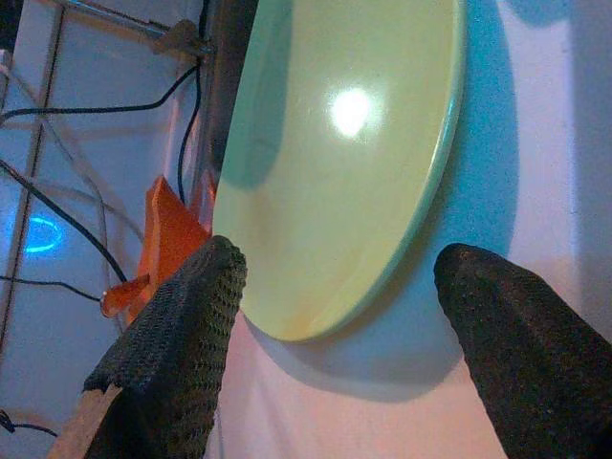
Q: In terms of depth, which comes first from the camera: the spot at (510, 109) or the spot at (222, 213)?
A. the spot at (222, 213)
B. the spot at (510, 109)
A: B.
Q: Which one is more in the foreground, the spot at (32, 70) or the spot at (484, 183)?
A. the spot at (32, 70)
B. the spot at (484, 183)
A: B.
Q: Figure out whether the spot at (456, 50) or the spot at (195, 32) is nearer the camera.
A. the spot at (456, 50)
B. the spot at (195, 32)
A: A.
Q: From this vantage point, how far off is the spot at (205, 94)?
A. 1916 millimeters
B. 537 millimeters
C. 1014 millimeters
A: B.
